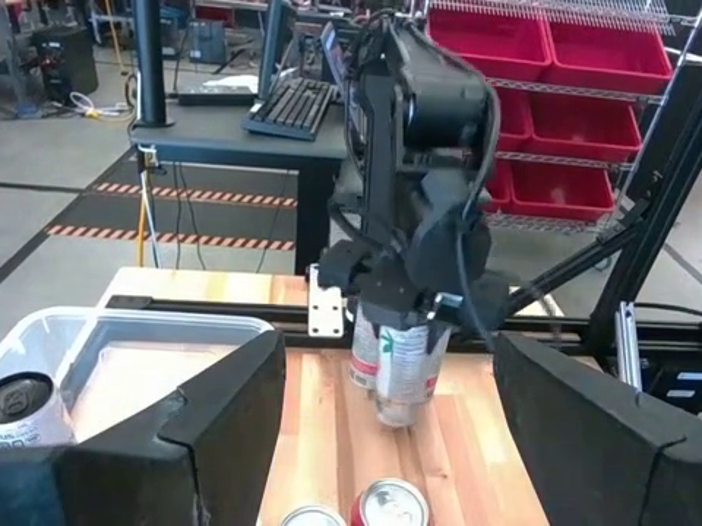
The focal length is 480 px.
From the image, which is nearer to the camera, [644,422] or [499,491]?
[644,422]

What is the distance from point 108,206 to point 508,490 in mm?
2767

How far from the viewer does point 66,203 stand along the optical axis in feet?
8.84

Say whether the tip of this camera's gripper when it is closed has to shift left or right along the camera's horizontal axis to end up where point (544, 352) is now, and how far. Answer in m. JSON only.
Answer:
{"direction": "right", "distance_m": 0.028}

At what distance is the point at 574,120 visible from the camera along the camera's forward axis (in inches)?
93.73

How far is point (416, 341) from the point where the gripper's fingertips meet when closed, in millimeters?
389

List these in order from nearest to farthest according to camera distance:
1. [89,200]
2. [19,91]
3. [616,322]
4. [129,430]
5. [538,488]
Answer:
[129,430], [538,488], [616,322], [89,200], [19,91]

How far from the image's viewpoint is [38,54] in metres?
3.97

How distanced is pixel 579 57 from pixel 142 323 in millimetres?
2381

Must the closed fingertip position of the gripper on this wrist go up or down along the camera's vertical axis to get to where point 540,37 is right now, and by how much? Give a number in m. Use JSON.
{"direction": "up", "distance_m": 1.056}

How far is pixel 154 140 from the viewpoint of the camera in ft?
3.17

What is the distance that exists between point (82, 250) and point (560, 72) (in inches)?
95.81

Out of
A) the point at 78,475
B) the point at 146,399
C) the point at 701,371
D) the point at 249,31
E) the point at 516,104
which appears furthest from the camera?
the point at 249,31

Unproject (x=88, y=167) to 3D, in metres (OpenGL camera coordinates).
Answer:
(-1.755, 0.639, -3.144)

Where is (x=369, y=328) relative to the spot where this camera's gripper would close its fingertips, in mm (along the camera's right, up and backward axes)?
(13, -60, -475)

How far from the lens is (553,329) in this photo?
0.76 meters

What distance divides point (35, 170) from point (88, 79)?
1799 mm

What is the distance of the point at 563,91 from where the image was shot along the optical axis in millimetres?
2212

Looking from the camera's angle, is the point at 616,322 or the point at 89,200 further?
the point at 89,200

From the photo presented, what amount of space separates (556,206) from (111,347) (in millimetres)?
2387

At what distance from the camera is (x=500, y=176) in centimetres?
247.8

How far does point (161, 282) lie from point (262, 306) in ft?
0.59

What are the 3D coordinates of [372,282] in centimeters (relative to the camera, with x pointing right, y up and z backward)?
(1.9, -1.8, -42.1)

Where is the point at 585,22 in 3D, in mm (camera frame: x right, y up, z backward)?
(1098, 1126, -2213)

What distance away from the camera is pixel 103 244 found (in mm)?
2379

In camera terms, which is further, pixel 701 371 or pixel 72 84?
pixel 72 84

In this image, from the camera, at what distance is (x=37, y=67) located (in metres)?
4.05
